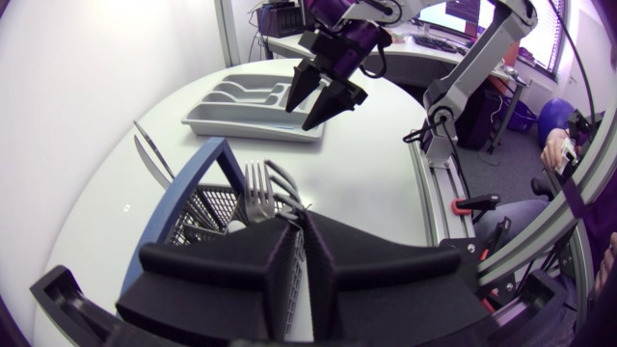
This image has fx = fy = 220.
Compute the depth of the point at column 143, row 48 in camera coordinates. (in mm) Around 609 mm.
The point at column 167, row 90 or the point at column 366, row 189: which one is farther away from the camera? Looks like the point at column 167, row 90.
Which of the point at column 279, row 16 and the point at column 133, row 41 is at the greater distance from the camera? The point at column 279, row 16 sits farther back.
Now find how far the point at column 366, row 189 is from the point at column 449, row 167. (in mm) ~182 mm
between the point at column 441, row 65 and the point at column 449, row 167 which is further from camera I think the point at column 441, row 65.
